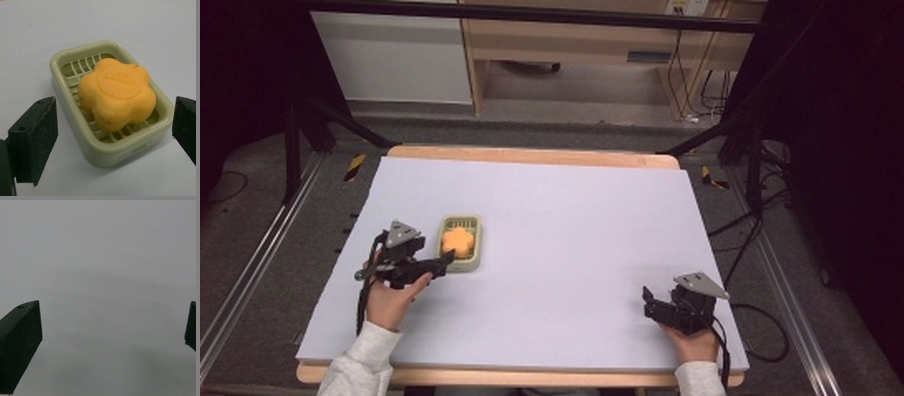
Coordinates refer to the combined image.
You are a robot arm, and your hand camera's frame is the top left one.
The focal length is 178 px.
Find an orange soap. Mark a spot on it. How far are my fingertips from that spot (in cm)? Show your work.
Where the fingertips would meet: pixel (111, 109), depth ≈ 11.4 cm
Orange soap: pixel (117, 93), depth ≈ 14.3 cm
Ahead = object depth - fingertip depth = 14.3 - 11.4 = 2.9 cm
Right of the fingertips ≈ 0.7 cm
Down from the fingertips ≈ -1.1 cm
Total distance = √(ahead² + right² + down²) = √(2.9² + 0.7² + (-1.1)²) = 3.2 cm
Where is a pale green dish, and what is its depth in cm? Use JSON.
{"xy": [71, 59], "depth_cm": 19.2}
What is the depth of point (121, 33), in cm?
26.9
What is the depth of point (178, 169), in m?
0.153
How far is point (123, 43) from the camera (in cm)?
25.4
